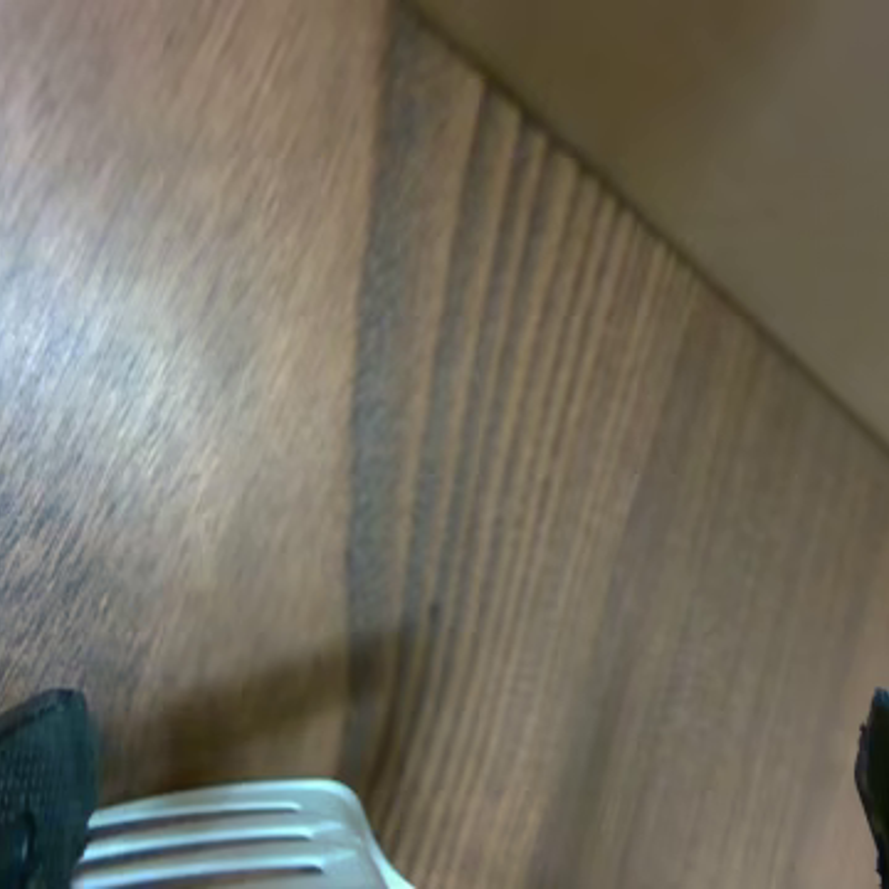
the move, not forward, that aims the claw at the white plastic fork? left: 3.3 cm, down: 4.0 cm
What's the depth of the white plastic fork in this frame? 12.8 cm
